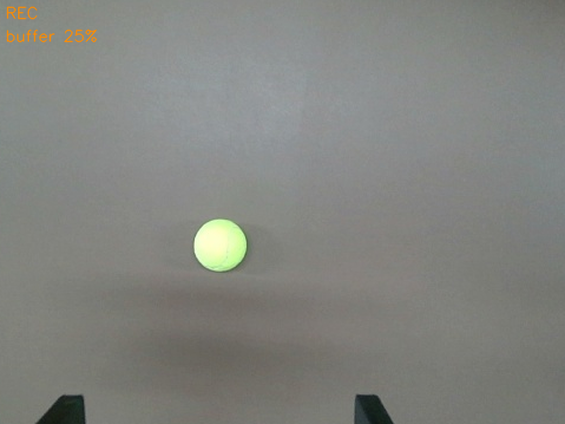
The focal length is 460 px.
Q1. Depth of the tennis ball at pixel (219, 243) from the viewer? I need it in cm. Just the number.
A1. 55.6

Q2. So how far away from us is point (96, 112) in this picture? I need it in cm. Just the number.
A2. 58.8

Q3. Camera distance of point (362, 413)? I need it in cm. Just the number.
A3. 14.8

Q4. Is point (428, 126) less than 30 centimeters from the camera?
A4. no

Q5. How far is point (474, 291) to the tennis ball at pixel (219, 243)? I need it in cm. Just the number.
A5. 35.3

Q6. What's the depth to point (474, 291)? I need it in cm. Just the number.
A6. 63.5

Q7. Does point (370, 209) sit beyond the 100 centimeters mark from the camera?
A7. no

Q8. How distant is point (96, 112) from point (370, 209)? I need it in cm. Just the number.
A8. 38.5

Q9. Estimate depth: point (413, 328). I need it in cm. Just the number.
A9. 63.3

